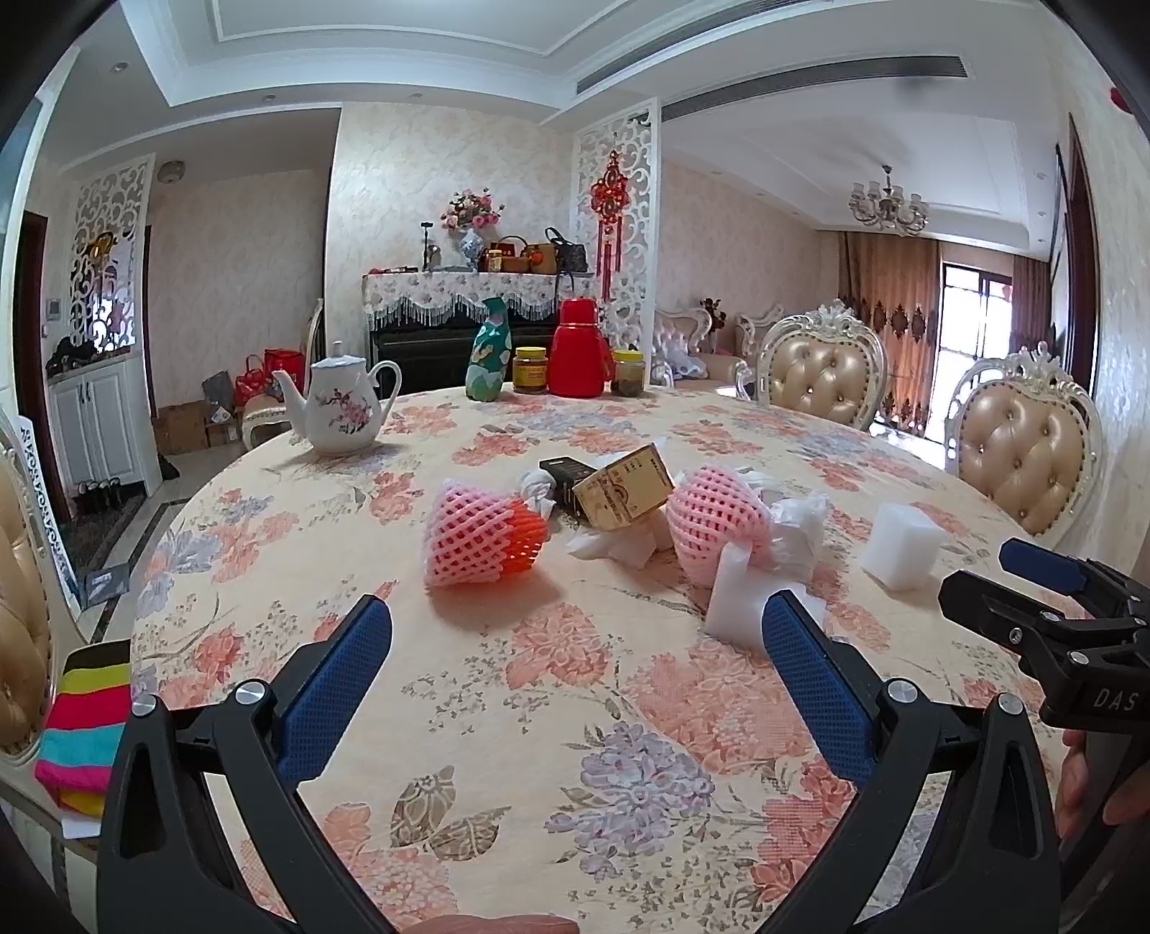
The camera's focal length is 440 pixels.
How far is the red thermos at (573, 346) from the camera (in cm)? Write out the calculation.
Actual span ≈ 14.2 cm
Endpoints: (551, 344), (610, 350)
Span in the image = √((610 - 551)² + (350 - 344)²) = 59 px
Distance = focal length × actual span / span in the image = 440 × 14.2 / 59 = 105.9 cm
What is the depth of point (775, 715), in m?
0.215
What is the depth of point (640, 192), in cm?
236.6
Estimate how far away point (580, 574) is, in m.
0.359
